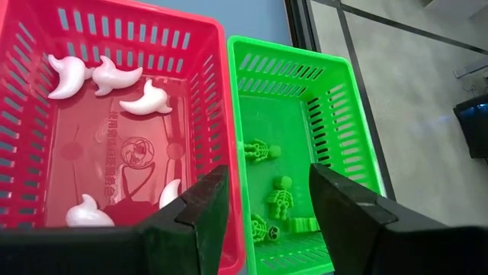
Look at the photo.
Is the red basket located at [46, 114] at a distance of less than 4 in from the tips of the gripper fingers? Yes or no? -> no
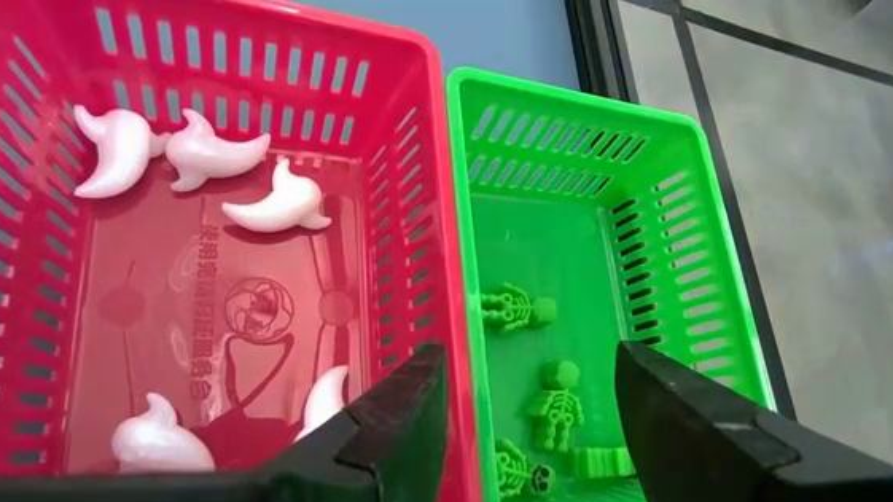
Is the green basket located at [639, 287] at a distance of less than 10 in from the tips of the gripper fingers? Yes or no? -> yes
